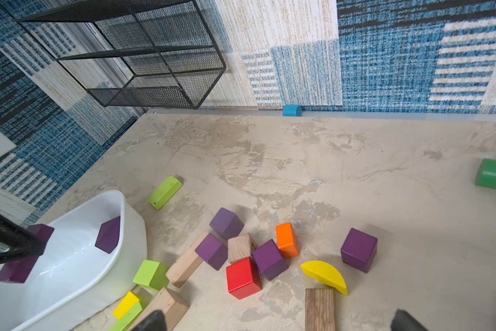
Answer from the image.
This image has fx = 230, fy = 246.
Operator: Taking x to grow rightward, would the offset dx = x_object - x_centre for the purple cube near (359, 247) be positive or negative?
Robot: positive
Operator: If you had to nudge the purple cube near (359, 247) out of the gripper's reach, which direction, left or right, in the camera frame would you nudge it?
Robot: right
